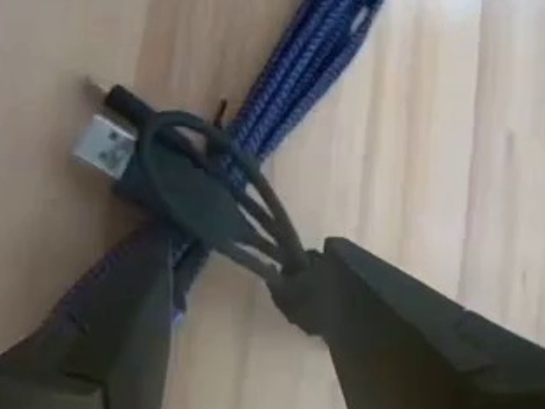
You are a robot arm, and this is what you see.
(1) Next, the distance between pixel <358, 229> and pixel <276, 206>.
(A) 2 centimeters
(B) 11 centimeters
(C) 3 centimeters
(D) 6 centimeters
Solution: D
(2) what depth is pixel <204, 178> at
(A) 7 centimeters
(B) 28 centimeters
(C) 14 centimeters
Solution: C
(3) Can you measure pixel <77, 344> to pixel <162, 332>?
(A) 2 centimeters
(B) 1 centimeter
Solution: A
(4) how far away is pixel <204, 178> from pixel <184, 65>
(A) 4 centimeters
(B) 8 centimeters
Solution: A
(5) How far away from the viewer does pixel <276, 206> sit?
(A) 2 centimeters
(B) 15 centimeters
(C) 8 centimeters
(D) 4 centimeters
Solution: B
